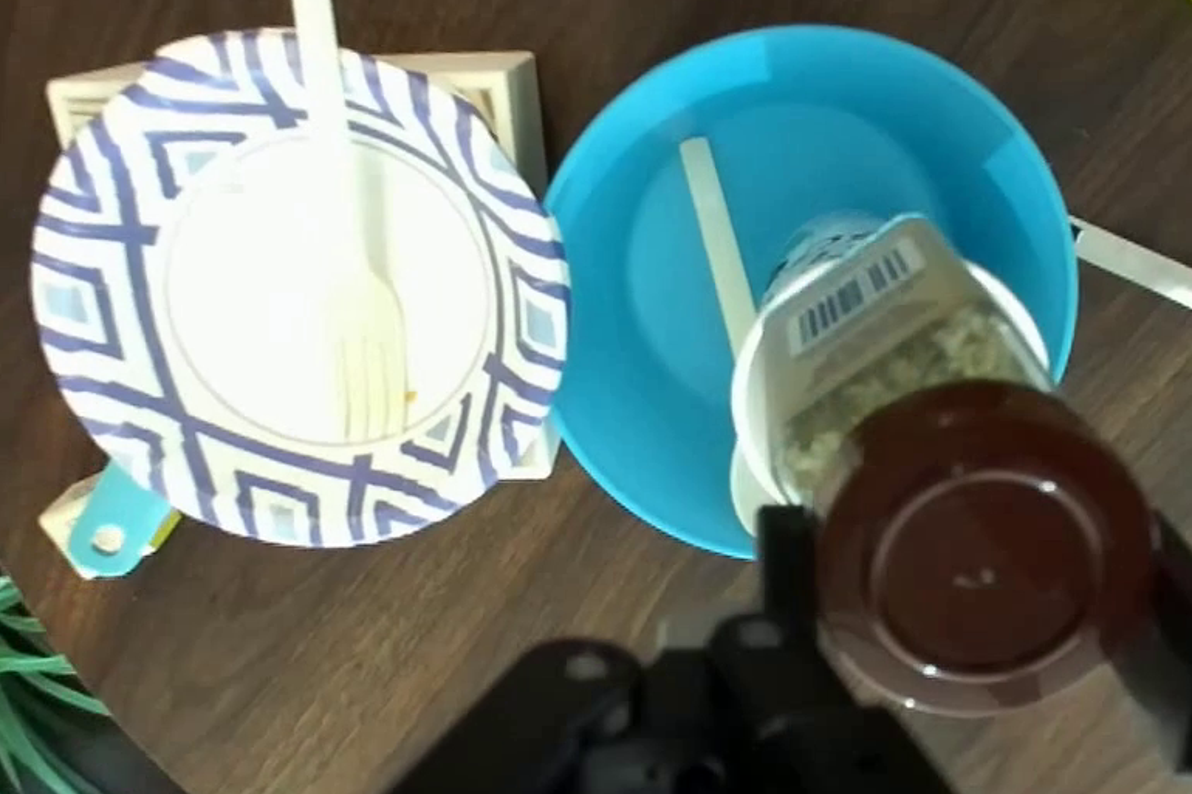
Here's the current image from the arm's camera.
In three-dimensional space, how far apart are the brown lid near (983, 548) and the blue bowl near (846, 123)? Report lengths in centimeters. Roughly 28.0 cm.
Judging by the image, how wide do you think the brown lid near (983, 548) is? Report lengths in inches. Roughly 1.7 in.
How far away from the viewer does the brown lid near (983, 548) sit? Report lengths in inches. Roughly 5.7 in.
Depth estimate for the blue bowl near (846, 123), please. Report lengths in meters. Roughly 0.393 m.
